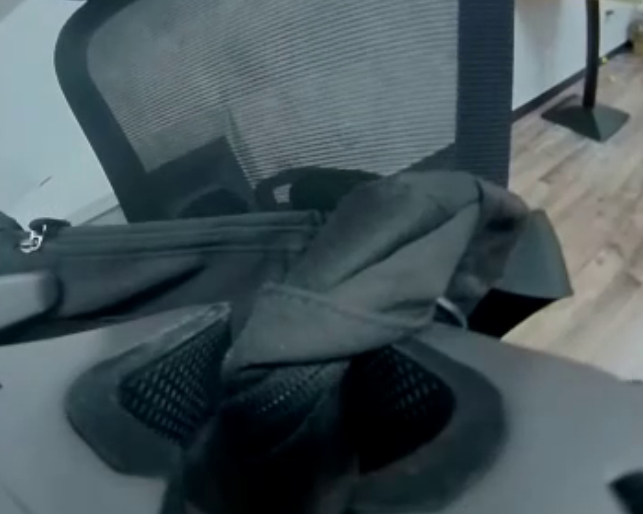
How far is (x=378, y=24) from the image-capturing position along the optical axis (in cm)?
17.5

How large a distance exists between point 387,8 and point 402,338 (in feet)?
0.770

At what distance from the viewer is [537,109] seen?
4.223 feet

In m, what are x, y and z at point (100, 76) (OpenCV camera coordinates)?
(-0.286, -0.217, 0.237)

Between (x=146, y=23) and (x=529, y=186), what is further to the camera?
(x=529, y=186)

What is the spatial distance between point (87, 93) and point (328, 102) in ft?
1.085

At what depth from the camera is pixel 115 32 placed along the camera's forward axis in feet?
0.653

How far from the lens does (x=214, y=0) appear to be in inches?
6.94

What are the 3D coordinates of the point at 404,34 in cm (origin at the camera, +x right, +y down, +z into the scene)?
(7.5, -17.5, 17.7)

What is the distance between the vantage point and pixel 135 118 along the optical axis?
0.275m

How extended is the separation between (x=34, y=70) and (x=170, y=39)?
0.805 meters

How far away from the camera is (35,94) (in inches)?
19.45

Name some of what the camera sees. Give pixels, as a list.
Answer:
- bag (362, 253)

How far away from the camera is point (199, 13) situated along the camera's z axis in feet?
0.610

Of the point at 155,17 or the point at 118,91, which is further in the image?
the point at 118,91

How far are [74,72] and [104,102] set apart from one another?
0.202 ft

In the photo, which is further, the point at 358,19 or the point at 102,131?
the point at 102,131

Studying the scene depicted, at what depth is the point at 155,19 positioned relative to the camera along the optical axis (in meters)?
0.192
